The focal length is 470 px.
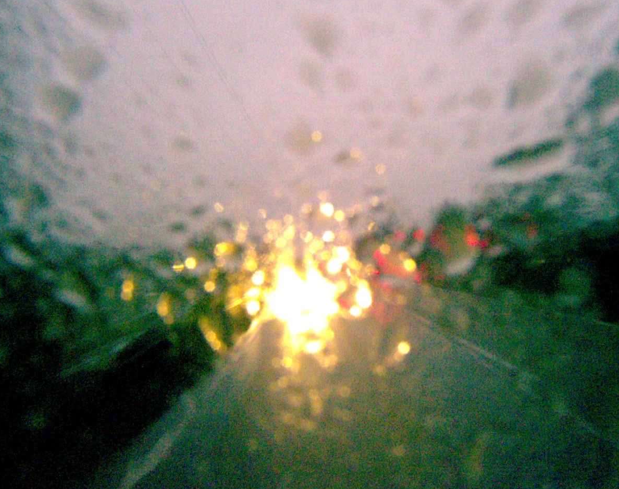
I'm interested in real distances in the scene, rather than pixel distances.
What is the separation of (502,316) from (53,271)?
1103 centimetres

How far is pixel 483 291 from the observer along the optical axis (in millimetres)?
20758

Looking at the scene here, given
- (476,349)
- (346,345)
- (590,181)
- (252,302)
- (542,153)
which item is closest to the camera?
(476,349)

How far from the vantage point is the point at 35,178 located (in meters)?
10.3

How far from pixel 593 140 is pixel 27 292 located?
31181mm

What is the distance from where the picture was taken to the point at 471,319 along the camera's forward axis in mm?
12499

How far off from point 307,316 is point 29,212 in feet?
26.1

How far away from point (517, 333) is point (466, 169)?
13.9 m

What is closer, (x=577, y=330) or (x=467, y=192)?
(x=577, y=330)

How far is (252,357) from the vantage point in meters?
8.76

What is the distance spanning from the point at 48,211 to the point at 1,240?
6.03 ft

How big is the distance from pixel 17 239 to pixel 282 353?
18.6 feet

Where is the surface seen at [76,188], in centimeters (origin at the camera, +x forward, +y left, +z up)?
(1204, 577, 137)

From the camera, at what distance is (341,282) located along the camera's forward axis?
1404 inches

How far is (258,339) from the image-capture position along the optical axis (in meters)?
11.0

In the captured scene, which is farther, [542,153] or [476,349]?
[542,153]

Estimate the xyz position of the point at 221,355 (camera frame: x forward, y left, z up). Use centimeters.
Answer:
(909, 168, -216)

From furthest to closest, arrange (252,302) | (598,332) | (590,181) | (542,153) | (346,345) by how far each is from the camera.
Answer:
1. (542,153)
2. (590,181)
3. (252,302)
4. (598,332)
5. (346,345)

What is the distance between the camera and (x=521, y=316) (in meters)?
12.9

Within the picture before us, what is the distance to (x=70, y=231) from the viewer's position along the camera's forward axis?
10.5 m

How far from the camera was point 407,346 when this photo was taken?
8.75 m

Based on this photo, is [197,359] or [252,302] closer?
[197,359]

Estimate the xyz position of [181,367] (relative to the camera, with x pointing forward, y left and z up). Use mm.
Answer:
(7847, 2126, -2066)
